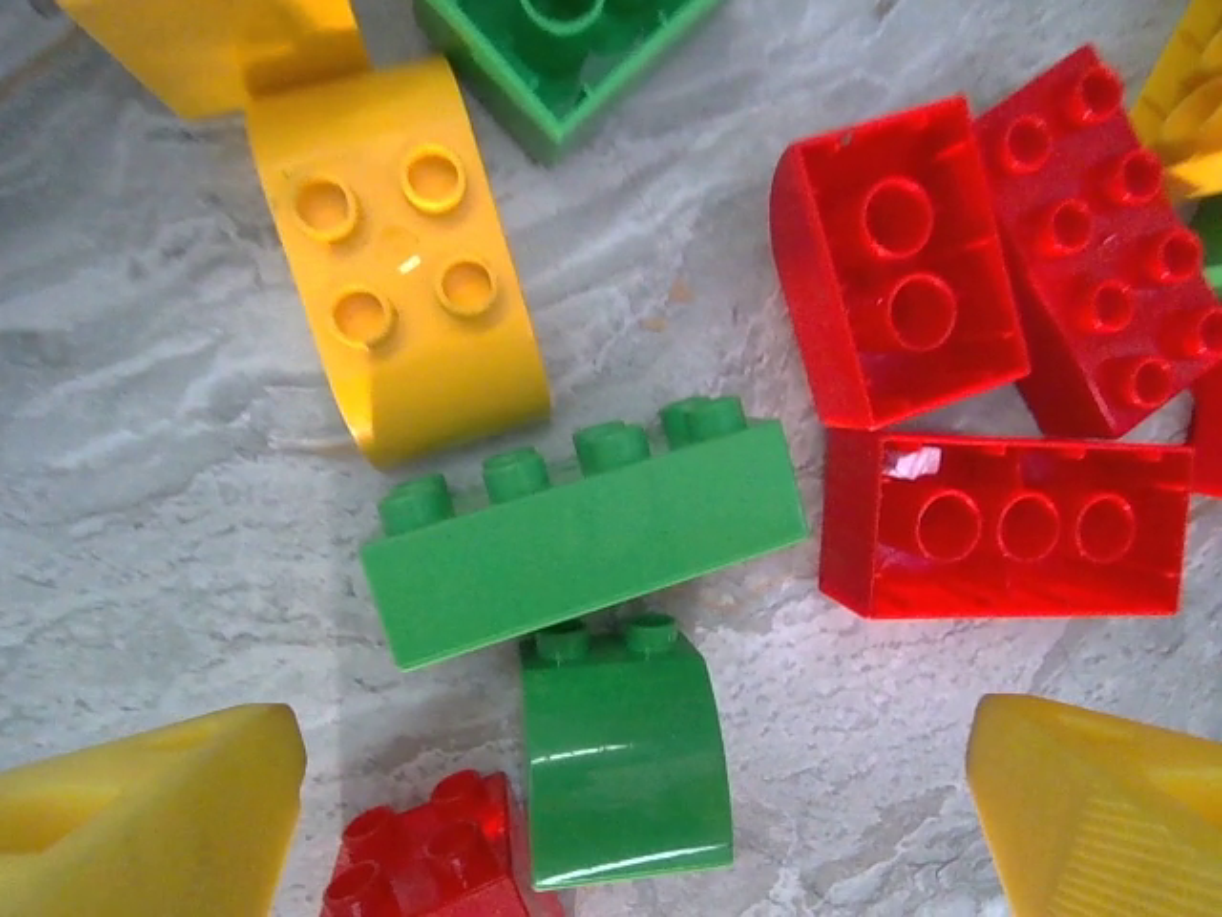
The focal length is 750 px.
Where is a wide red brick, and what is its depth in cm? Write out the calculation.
Location: (1108, 249)
Edge pixels: (1003, 102), (1155, 410)
Size in the image = √((1155 - 1003)² + (410 - 102)²) = 343 px
Real size ≈ 6.1 cm
Depth = focal length × real size / size in the image = 750 × 6.1 / 343 = 13.3 cm
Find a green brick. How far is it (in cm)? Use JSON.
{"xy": [564, 48], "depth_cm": 11.3}
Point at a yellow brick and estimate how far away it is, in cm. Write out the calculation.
Location: (210, 39)
Edge pixels: (117, 60), (367, 60)
Size in the image = 367 - 117 = 250 px
Real size ≈ 3.4 cm
Depth = focal length × real size / size in the image = 750 × 3.4 / 250 = 10.2 cm
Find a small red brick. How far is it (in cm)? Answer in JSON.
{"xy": [421, 860], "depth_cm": 11.9}
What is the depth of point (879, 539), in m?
0.14
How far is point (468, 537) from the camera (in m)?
0.11
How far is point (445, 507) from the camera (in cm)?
11.5
